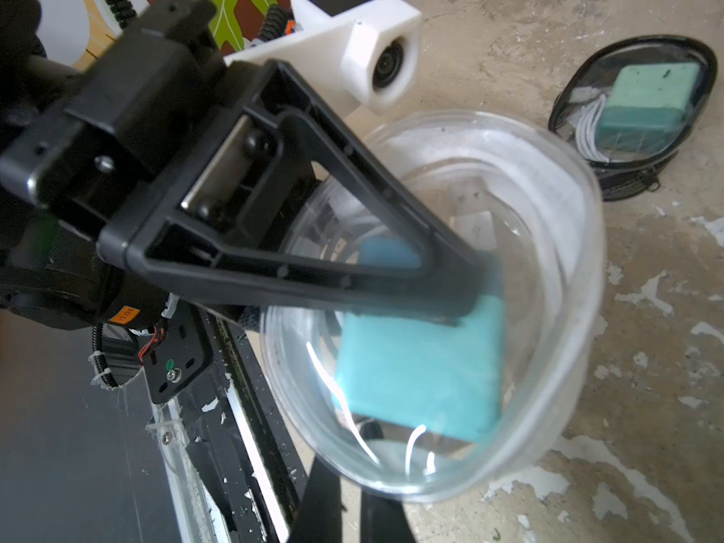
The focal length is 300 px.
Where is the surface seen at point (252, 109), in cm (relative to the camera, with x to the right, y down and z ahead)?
(-2.8, -3.9, 7.7)

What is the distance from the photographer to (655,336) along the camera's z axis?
19.3 centimetres

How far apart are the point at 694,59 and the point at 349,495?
1.153 ft

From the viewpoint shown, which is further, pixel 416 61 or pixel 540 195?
pixel 416 61

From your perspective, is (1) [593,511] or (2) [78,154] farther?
(1) [593,511]

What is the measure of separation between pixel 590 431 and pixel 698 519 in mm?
51

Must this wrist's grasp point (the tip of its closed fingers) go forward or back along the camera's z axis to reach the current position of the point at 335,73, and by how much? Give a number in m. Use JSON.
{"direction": "forward", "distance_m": 0.031}

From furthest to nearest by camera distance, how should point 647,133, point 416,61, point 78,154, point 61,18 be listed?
point 61,18
point 647,133
point 416,61
point 78,154

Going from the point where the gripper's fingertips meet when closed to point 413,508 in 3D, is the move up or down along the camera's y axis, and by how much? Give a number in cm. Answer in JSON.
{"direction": "down", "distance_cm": 9.5}

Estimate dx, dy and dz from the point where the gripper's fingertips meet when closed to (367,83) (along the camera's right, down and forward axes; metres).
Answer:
(0.007, -0.124, 0.033)

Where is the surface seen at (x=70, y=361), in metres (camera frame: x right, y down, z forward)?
(-0.356, 0.102, 0.351)

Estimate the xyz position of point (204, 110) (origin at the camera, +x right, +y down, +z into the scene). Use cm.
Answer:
(-4.2, -4.0, 7.8)

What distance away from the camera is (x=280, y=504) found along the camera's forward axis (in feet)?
0.75

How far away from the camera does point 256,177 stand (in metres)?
0.08

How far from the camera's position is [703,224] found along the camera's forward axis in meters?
0.20

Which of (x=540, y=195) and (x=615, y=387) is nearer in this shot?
(x=540, y=195)

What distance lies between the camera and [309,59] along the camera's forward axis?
117 mm

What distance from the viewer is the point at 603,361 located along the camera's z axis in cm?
19.7

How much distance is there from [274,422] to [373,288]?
226 mm

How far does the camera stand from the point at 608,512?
0.17m

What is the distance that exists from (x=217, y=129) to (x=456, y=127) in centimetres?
6.9

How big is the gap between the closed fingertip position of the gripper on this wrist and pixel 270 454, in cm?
18.9

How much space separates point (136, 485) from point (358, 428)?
0.32 meters

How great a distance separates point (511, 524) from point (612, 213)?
0.658ft

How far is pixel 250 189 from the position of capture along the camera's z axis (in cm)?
8.1

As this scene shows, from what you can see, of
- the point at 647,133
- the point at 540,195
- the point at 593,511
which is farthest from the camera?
the point at 647,133

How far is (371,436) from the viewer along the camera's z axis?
75mm
